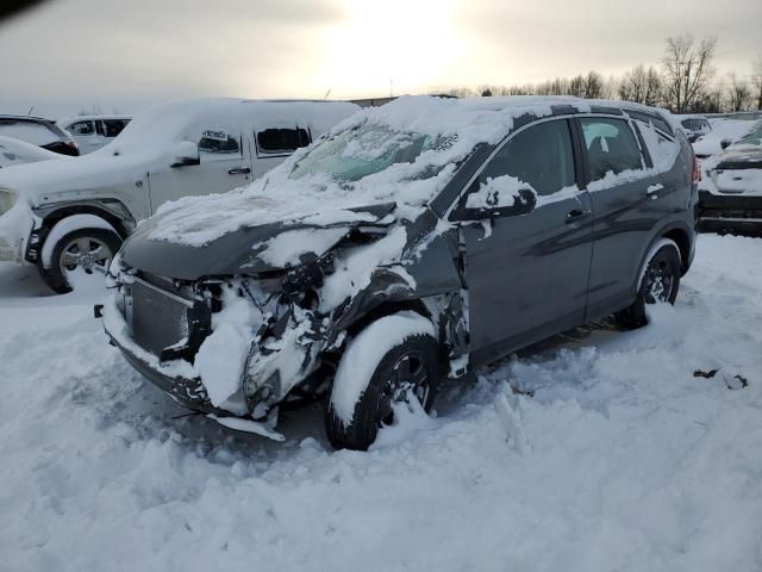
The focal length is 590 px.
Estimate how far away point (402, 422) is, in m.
3.092
